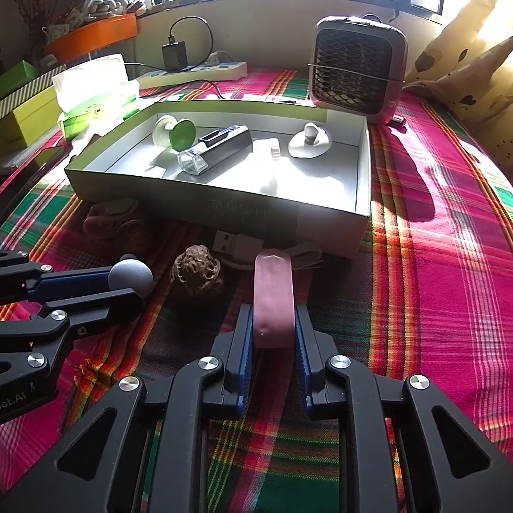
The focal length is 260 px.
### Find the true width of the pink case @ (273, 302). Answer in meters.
Around 0.018 m across.

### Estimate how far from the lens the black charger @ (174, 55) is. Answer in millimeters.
Maybe 404 mm.

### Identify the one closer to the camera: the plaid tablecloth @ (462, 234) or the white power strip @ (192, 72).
Should be the plaid tablecloth.

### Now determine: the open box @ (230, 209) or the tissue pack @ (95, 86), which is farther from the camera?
The tissue pack is further.

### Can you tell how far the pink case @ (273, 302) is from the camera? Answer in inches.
4.3 in from the camera.

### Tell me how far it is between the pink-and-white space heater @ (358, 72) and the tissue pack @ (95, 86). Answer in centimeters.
~38.2 cm

